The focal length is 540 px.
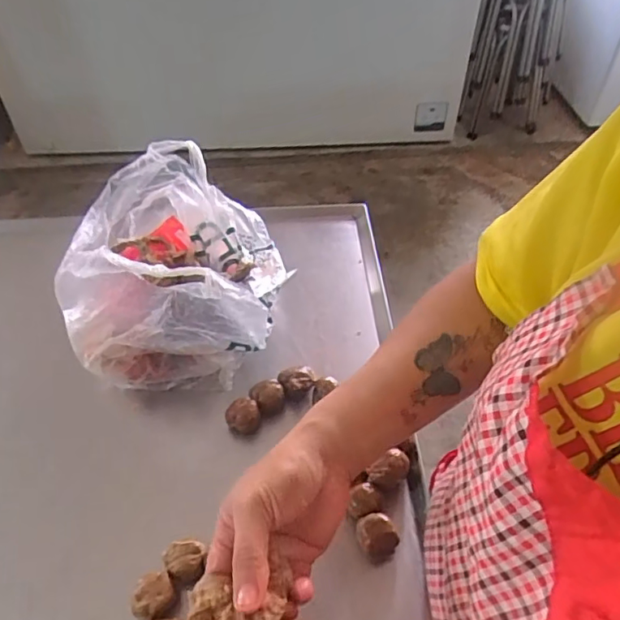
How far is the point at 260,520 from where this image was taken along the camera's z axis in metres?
0.33

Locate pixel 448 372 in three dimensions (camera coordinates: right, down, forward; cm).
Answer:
(10.1, 4.6, 39.5)

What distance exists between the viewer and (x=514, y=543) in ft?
0.80

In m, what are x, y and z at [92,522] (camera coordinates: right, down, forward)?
(-0.209, 0.203, 0.517)

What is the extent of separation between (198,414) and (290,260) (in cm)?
24.4

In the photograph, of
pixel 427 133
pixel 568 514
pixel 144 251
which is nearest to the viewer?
pixel 568 514

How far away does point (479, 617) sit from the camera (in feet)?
0.88

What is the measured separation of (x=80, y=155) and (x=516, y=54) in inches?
70.73

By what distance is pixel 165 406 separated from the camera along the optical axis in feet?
1.91

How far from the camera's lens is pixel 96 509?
1.727 feet

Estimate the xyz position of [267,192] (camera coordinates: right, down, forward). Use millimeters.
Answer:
(-177, -486, 2237)

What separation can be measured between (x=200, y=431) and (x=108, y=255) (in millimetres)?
220

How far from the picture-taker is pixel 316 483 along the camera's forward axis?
35.2 cm

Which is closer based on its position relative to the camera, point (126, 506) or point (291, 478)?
point (291, 478)

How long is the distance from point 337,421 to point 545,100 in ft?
7.55

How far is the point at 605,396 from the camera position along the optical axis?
0.23m

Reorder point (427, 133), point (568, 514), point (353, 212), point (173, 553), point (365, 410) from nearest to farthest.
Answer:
1. point (568, 514)
2. point (365, 410)
3. point (173, 553)
4. point (353, 212)
5. point (427, 133)

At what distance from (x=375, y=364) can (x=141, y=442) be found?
0.30 m

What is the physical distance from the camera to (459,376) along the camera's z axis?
399 mm

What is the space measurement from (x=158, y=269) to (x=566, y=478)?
0.35 metres

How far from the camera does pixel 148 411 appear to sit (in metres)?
0.58

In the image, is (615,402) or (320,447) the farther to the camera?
(320,447)
